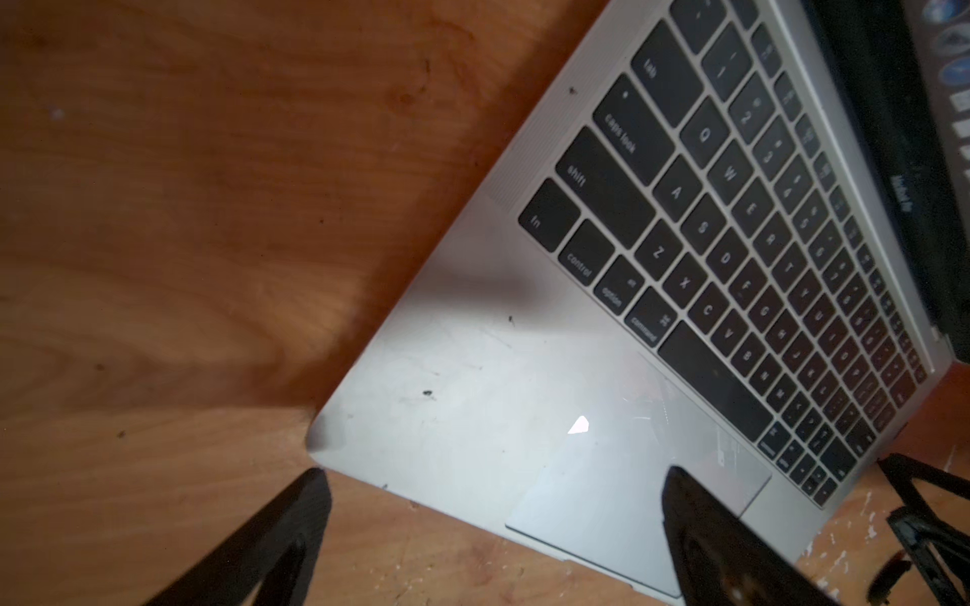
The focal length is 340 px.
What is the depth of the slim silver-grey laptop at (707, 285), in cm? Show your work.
True size ≈ 21.3 cm
Opposite edges: (524, 544), (843, 94)
Apparent size = √((843 - 524)² + (544 - 94)²) = 552 px
Distance from the camera = focal length × true size / apparent size = 340 × 21.3 / 552 = 13.1 cm
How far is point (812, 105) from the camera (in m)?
0.130
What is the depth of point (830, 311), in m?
0.166
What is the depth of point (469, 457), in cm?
12.5
